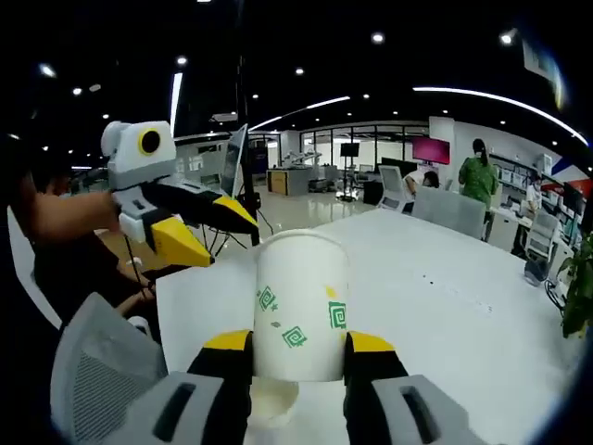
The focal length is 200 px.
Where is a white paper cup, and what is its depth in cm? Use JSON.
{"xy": [300, 306], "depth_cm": 9.1}
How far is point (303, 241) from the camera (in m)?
0.11
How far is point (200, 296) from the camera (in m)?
0.41
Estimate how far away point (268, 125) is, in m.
5.42
